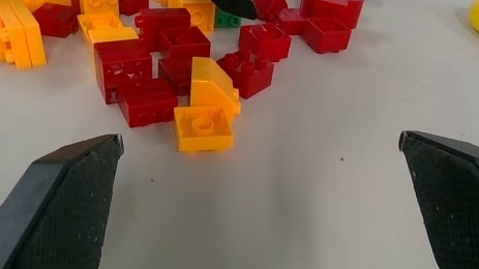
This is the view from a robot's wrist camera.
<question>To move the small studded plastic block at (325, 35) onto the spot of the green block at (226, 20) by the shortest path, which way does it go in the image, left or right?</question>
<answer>left</answer>
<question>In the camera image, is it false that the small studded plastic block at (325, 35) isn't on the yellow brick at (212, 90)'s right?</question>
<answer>yes</answer>
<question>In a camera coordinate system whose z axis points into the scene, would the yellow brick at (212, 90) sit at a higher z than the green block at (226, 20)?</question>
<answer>no</answer>
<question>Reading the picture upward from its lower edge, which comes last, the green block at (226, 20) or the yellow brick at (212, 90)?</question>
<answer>the green block</answer>
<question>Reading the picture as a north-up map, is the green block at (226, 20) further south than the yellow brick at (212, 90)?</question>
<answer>no</answer>
